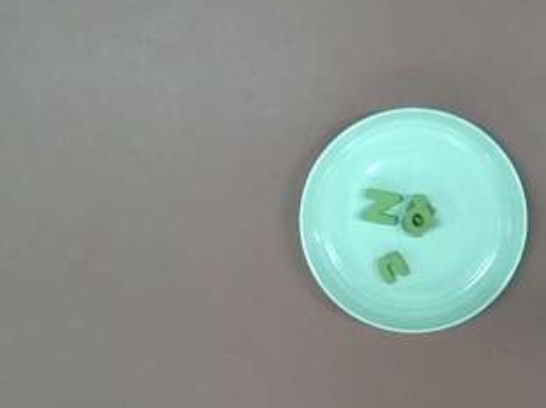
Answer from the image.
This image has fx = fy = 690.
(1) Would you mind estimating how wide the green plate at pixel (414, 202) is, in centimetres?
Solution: The green plate at pixel (414, 202): about 19.8 centimetres.
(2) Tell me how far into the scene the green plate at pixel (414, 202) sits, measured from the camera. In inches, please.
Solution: 24.2 inches, roughly.
